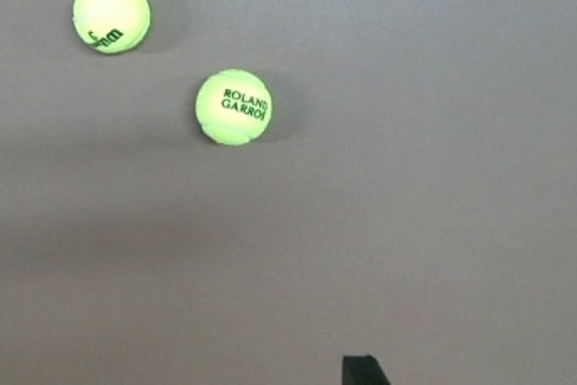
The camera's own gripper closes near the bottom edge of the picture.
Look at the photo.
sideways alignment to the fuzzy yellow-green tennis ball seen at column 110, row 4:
Left by 58 mm.
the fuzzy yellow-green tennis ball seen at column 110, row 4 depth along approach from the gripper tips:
415 mm.
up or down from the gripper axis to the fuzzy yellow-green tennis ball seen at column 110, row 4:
Up.
